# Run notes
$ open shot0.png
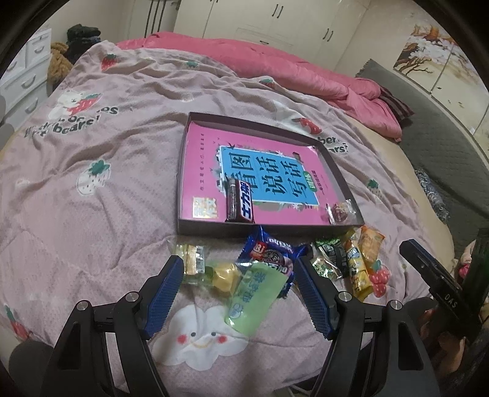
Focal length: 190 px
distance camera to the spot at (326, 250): 0.244 m
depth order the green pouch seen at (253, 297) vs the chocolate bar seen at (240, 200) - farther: the chocolate bar
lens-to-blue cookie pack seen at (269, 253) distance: 0.198 m
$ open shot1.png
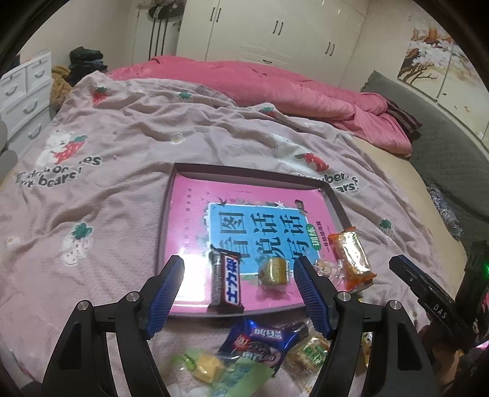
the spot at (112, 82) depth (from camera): 0.394 m
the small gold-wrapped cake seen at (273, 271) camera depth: 0.213 m
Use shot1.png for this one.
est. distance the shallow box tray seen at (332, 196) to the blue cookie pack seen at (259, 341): 0.300 m
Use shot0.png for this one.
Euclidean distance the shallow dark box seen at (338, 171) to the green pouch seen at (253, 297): 0.308 m
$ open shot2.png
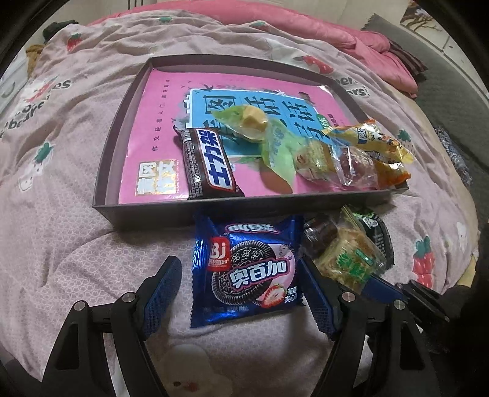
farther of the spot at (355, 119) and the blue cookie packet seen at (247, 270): the spot at (355, 119)
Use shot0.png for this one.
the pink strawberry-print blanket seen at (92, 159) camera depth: 0.221 m
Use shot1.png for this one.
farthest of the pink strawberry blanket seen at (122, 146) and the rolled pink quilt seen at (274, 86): the rolled pink quilt
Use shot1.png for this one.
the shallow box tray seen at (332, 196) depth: 0.345 m
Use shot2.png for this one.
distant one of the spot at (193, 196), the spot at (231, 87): the spot at (231, 87)
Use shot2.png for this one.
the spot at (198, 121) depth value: 0.168 m
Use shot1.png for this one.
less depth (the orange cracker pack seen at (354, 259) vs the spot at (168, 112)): the orange cracker pack seen at (354, 259)
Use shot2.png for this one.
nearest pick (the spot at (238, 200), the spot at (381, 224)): the spot at (238, 200)
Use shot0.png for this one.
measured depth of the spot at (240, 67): 0.557 m
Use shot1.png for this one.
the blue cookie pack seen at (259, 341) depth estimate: 0.151 m
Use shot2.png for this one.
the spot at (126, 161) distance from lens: 0.133 m
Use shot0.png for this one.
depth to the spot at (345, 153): 0.429 m
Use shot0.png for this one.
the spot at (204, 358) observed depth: 0.142 m
